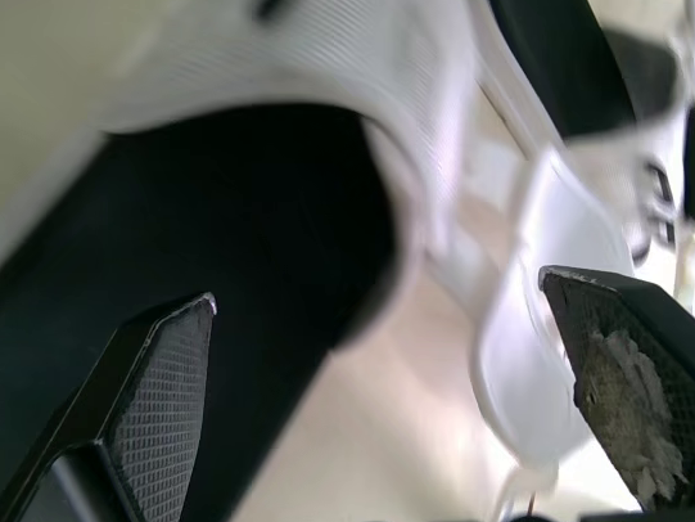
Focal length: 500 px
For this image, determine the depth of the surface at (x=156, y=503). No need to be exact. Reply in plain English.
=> Somewhere near 69mm.
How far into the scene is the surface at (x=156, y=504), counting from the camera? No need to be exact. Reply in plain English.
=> It's about 69mm away.
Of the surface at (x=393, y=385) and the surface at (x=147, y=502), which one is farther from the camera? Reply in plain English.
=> Farther: the surface at (x=393, y=385)
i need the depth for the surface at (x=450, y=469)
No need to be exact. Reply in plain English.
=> The camera is 236mm from the surface at (x=450, y=469).
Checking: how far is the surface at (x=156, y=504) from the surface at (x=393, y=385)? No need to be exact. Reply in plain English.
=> Roughly 141mm in a straight line.
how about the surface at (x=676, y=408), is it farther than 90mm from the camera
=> No
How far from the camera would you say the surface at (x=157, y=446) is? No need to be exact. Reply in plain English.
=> 71mm from the camera.
